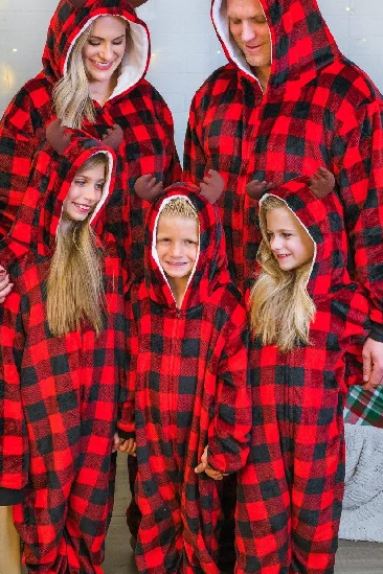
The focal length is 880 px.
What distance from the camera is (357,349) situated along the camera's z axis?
7.21 ft

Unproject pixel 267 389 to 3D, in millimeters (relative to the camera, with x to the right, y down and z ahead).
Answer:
(181, 245, 2117)

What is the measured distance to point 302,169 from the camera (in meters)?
2.16

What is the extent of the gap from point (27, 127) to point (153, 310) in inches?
22.5

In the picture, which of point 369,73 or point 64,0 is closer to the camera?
point 64,0

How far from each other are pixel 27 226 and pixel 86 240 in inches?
6.0

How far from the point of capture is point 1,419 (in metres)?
2.15

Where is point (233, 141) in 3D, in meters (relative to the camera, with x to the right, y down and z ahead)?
(0.11, -0.37, 2.27)

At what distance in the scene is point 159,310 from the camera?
84.9 inches

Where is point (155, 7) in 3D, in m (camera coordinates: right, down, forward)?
(-0.13, -1.03, 3.24)

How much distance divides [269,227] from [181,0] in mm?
1464

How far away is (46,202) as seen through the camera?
212 cm

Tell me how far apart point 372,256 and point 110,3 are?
900mm

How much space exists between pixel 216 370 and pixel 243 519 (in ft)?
1.22

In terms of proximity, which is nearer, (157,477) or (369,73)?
(157,477)

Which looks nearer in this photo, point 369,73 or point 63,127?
point 63,127

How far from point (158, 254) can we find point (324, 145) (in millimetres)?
489

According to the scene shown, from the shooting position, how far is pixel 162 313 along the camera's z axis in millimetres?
2153

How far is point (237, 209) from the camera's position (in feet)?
7.47

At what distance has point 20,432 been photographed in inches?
84.4

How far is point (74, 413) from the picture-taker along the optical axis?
7.04 feet
